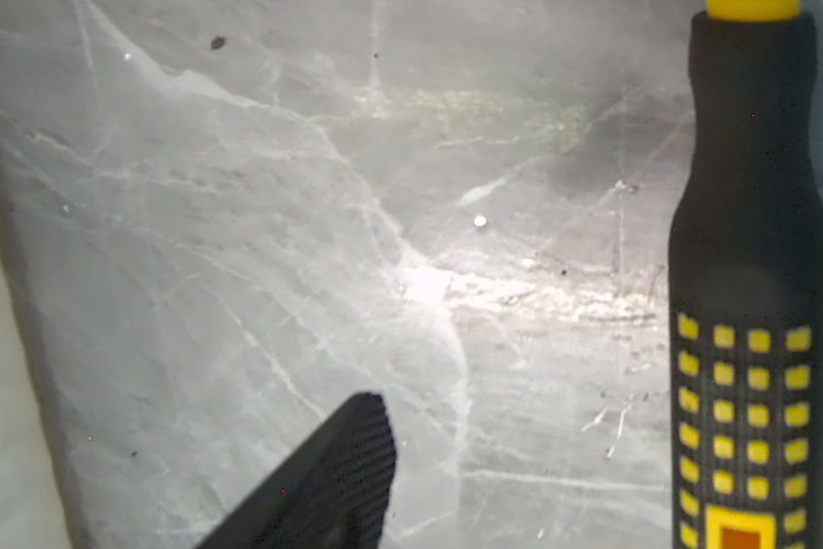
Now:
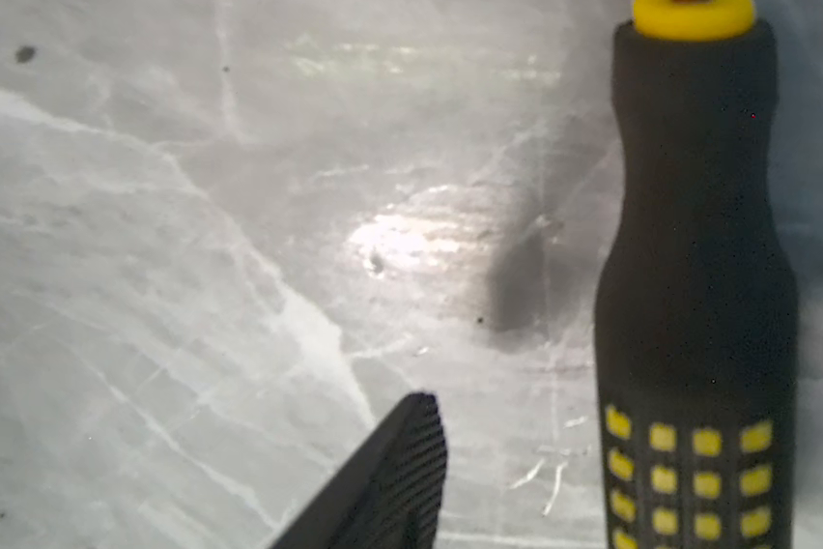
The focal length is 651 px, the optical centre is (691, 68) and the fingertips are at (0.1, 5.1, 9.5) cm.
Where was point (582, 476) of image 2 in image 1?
[643, 420]
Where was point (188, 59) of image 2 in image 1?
[347, 47]
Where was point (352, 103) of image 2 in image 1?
[473, 85]
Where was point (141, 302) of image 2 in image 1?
[281, 254]
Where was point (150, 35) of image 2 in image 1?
[319, 28]
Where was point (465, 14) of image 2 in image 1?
[568, 12]
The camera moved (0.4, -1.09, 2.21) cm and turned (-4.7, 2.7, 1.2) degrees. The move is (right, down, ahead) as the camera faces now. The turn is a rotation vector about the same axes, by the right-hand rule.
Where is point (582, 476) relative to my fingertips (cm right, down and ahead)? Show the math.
Same point in image 1: (643, 420)
Lens distortion: small
Without the rotation = (643, 420) rotated by (4.7, -2.7, -1.2) degrees = (621, 356)
Shift in y = 356 - 476 = -120 px
Pixels from centre = 356 - 68 = 288 px
Depth = (focal length × move down - pixels from centre × move ahead) / shift = (651 × (-1.09) - 288 × 2.21) / (-120) = (-709.59 - 636.48) / (-120) = -1346.07 / (-120) = 11.2 cm
Right of the camera ≈ -1.9 cm
Down from the camera ≈ 6.6 cm
From the fingertips = (right, down, depth) - fingertips = (-1.9, 6.6, 11.2) - (0.1, 5.1, 9.5) = (-2.0, 1.5, 1.7) cm
Is that point where the fingertips would close? no
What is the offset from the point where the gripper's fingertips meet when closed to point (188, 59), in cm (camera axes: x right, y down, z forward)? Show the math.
Same point in image 1: (347, 47)
Lens distortion: small
Without the rotation = (347, 47) rotated by (4.7, -2.7, -1.2) degrees = (304, 0)
Shift in x = 304 - 188 = 116 px
Pixels from centre = 304 - 691 = -387 px
Depth = (focal length × move right - pixels from centre × move ahead) / shift = (651 × 0.4 - (-387) × 2.21) / 116 = (260.4 - (-855.27)) / 116 = 1115.67 / 116 = 9.6 cm
Right of the camera = (x - centre x) × depth / focal length = (188 - 691) × 9.6 / 651 = -7.4 cm
Down from the camera = (y - centre y) × depth / focal length = (59 - 68) × 9.6 / 651 = -0.1 cm
From the fingertips = (right, down, depth) - fingertips = (-7.4, -0.1, 9.6) - (0.1, 5.1, 9.5) = (-7.5, -5.2, 0.1) cm
Is that point where the fingertips would close? no
